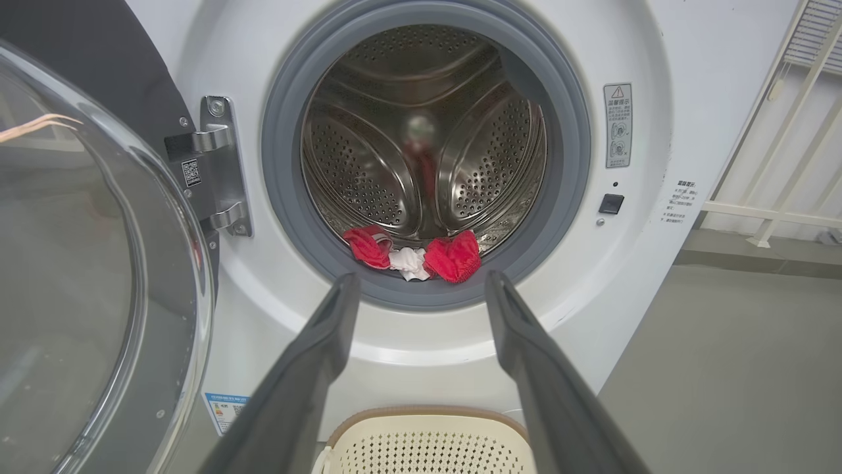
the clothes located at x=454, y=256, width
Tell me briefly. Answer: The width across the clothes located at x=454, y=256 works out to 7.7 centimetres.
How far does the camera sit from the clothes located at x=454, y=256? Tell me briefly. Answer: The estimated depth of the clothes located at x=454, y=256 from the camera is 44.3 centimetres.
